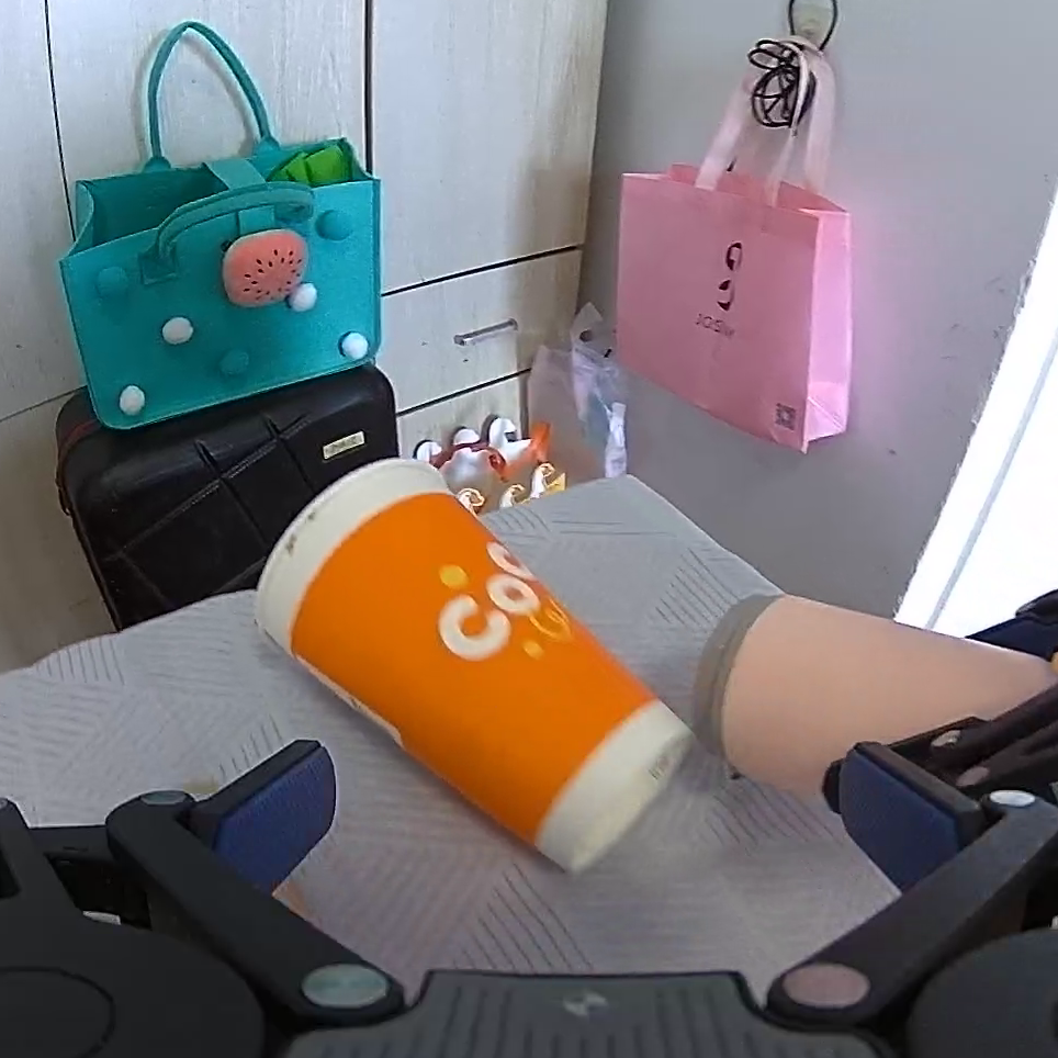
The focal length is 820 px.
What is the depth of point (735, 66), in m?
0.819
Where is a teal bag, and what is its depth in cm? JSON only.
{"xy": [225, 279], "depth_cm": 60.9}
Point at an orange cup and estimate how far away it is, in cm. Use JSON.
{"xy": [390, 586], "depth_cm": 24.9}
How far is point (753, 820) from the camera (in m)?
0.275
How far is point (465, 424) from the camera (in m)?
1.214
